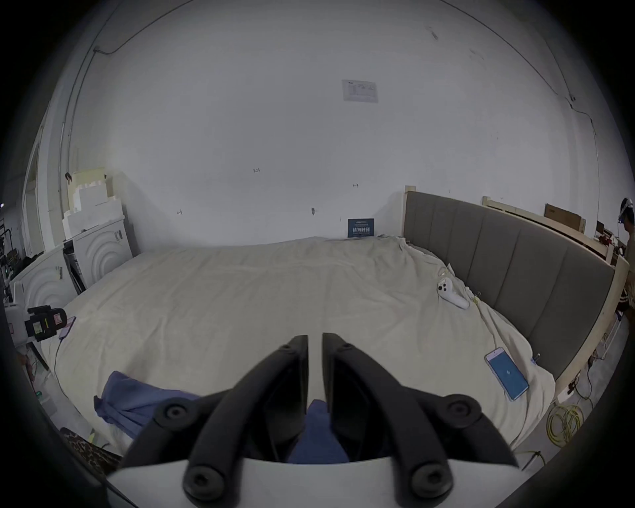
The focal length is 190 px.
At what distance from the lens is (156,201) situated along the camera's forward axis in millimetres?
1055

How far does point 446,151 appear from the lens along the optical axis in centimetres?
100.9

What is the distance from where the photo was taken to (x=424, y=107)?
892 mm

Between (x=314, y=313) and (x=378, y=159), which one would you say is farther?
(x=378, y=159)

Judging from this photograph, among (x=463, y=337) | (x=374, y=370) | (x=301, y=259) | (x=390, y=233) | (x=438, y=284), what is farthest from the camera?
(x=390, y=233)

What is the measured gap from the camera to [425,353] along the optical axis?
0.35 metres

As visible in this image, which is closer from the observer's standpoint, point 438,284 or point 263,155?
point 438,284

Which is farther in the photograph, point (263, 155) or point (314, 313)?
point (263, 155)

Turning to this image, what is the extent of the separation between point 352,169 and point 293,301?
0.88 m

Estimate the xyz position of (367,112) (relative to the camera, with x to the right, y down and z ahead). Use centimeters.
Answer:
(31.2, -88.5, 93.0)

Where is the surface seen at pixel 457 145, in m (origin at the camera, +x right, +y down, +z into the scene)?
(1.037, -0.809, 0.981)

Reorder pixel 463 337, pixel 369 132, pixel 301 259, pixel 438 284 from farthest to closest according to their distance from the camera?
pixel 369 132, pixel 301 259, pixel 438 284, pixel 463 337

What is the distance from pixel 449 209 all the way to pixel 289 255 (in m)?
0.77

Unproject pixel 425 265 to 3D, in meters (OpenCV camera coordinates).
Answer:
(0.452, 0.046, 0.711)

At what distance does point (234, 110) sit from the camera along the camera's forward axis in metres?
0.88

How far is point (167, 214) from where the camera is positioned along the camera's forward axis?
3.619 feet

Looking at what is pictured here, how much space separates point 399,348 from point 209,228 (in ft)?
4.23

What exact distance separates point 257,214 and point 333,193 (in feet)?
1.63

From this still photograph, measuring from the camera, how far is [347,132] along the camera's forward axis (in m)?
0.98

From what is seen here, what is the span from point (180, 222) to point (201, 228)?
0.20 metres

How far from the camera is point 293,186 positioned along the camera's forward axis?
1096 mm

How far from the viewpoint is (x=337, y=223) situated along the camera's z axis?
1193mm

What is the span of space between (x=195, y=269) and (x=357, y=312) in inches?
30.71
